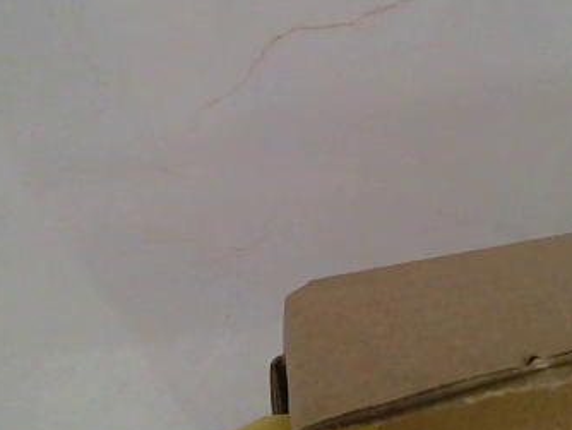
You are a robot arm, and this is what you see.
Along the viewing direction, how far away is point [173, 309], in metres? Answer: 0.276 metres
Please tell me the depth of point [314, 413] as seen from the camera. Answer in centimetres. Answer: 8.4 centimetres
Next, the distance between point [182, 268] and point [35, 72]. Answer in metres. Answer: 0.129 metres
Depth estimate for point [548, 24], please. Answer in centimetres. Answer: 32.4 centimetres
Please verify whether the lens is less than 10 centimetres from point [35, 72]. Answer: no
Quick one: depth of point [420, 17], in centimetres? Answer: 32.9 centimetres
